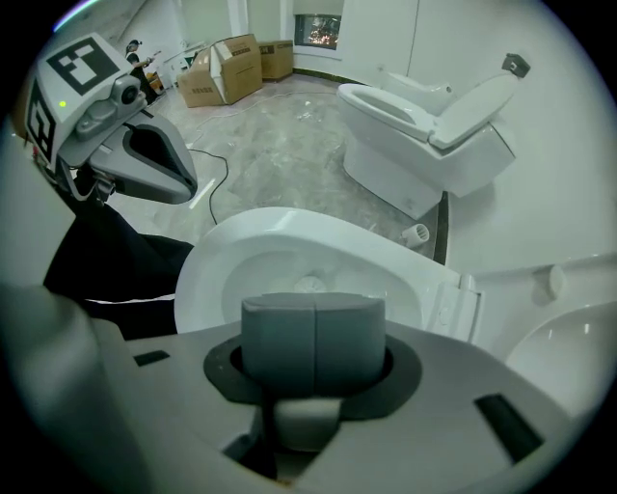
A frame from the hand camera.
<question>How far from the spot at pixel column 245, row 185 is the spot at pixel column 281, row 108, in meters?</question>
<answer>0.977</answer>
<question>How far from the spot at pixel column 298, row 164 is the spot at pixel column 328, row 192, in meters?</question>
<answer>0.267</answer>
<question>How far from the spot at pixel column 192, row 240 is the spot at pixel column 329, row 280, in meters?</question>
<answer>0.718</answer>
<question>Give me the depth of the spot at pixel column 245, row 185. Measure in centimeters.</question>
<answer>74.6</answer>
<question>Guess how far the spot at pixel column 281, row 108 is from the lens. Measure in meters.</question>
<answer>1.050</answer>
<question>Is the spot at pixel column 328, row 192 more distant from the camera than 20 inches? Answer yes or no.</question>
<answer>yes</answer>
